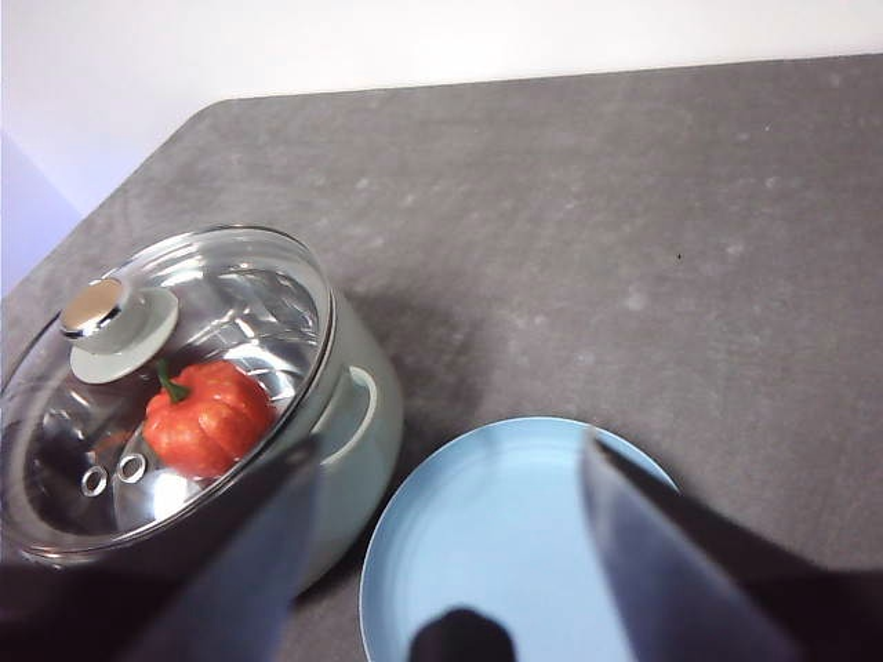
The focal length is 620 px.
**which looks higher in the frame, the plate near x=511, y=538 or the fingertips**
The fingertips.

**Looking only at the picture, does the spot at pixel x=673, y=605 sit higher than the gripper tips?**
No.

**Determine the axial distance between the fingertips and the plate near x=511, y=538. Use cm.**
20.3 centimetres.

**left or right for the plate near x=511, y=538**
Right.

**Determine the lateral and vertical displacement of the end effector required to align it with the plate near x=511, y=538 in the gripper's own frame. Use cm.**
Right: 3.8 centimetres and down: 19.3 centimetres.

